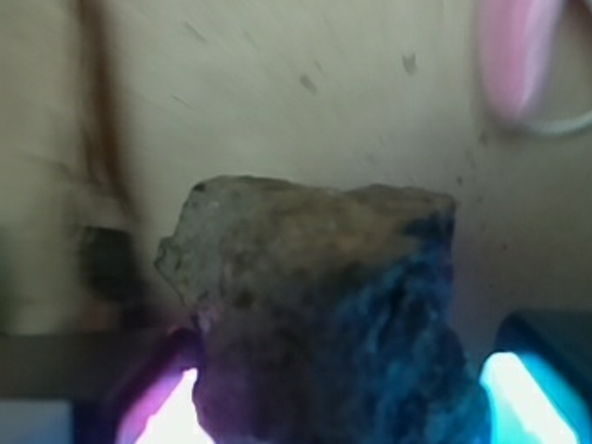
[request] From the viewpoint of this shot, is the surface at 557,285 under 7 in away? True or false?
[reply] True
[request] Distance from the surface at 56,114 to the surface at 523,266?
[reply] 4 in
[request] How far does the surface at 100,170 lie from the point of view of this shot?
[reply] 4 in
[request] What depth would a depth sensor at the camera report for the surface at 309,90?
[reply] 4 in
[request] From this vantage point, how far off is the surface at 489,290?
[reply] 4 in
[request] depth from camera for the surface at 56,114
[reply] 4 in
[request] Depth reading at the surface at 523,266?
[reply] 4 in
[request] Estimate depth: the surface at 377,100.
[reply] 4 in
